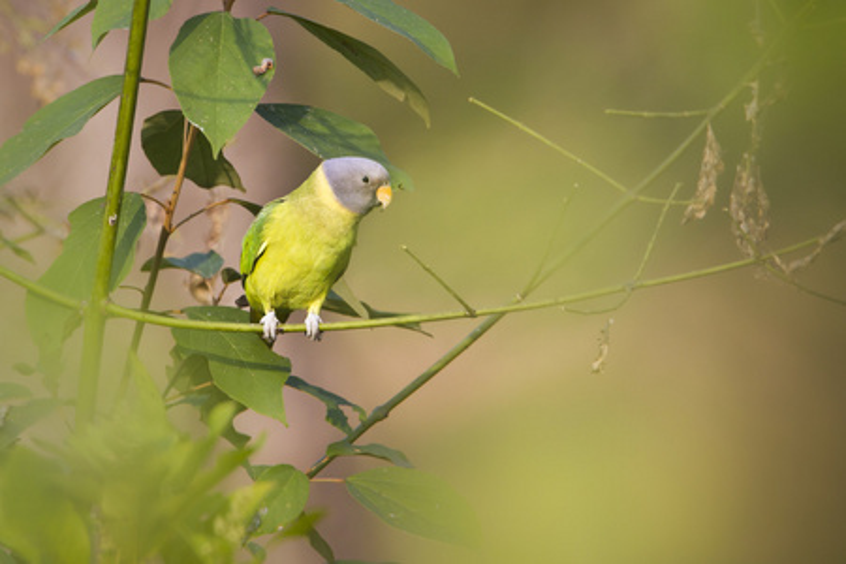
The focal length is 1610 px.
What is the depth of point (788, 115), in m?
2.096
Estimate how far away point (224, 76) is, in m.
1.179
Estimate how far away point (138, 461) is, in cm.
73.5
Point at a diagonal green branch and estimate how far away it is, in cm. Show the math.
Pixel: (572, 247)
Edges: (313, 476), (809, 6)
Size in pixels = √((809 - 313)² + (476 - 6)²) = 683 px
Actual size ≈ 51.2 cm
Depth = focal length × actual size / size in pixels = 1610 × 51.2 / 683 = 120.7 cm
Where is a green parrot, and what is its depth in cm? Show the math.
Pixel: (309, 241)
Edges: (252, 320), (365, 158)
Size in pixels = √((365 - 252)² + (320 - 158)²) = 198 px
Actual size ≈ 19.5 cm
Depth = focal length × actual size / size in pixels = 1610 × 19.5 / 198 = 158.6 cm
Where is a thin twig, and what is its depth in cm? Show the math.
Pixel: (564, 153)
Edges: (470, 98), (662, 203)
Size in pixels = √((662 - 470)² + (203 - 98)²) = 219 px
Actual size ≈ 15.8 cm
Depth = focal length × actual size / size in pixels = 1610 × 15.8 / 219 = 116.2 cm
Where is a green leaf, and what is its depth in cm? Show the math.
Pixel: (81, 273)
Edges: (42, 367), (130, 192)
Size in pixels = √((130 - 42)² + (367 - 192)²) = 196 px
Actual size ≈ 14.9 cm
Depth = focal length × actual size / size in pixels = 1610 × 14.9 / 196 = 122.4 cm
